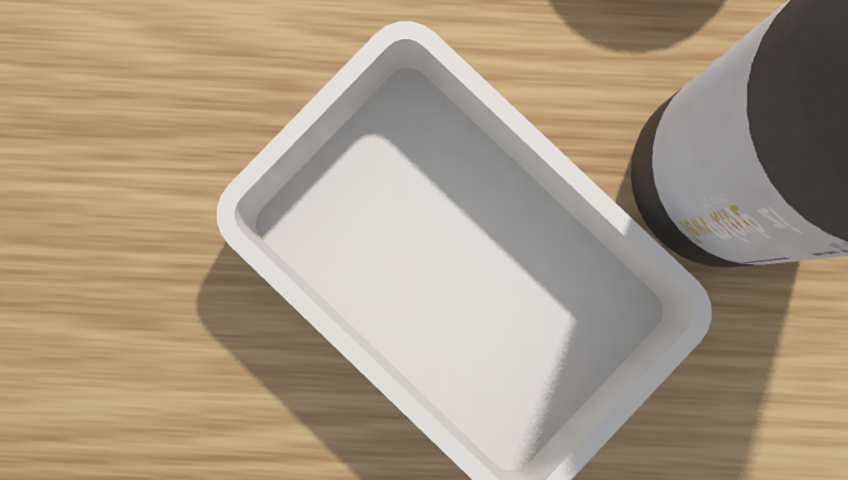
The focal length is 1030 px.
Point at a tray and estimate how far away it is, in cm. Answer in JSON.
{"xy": [463, 262], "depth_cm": 41.2}
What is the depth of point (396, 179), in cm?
41.4
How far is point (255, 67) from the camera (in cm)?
42.0
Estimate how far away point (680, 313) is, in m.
0.383
